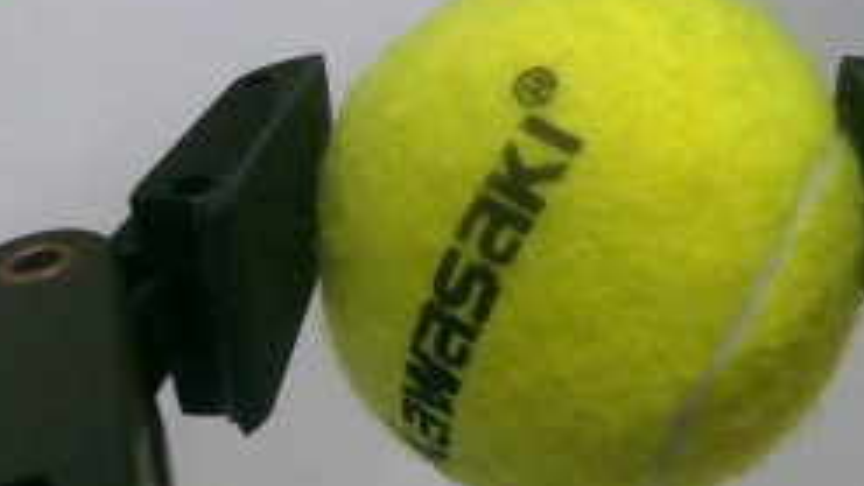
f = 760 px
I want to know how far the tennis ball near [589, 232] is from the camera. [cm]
Approximately 6.1 cm
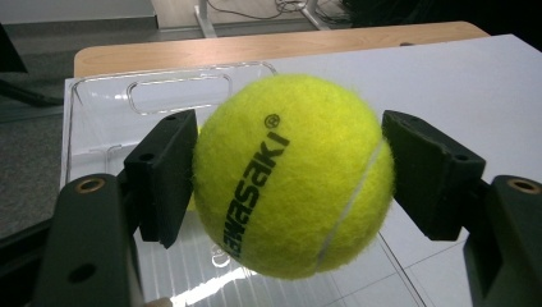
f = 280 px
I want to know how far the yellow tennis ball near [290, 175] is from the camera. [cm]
Approximately 6.1 cm
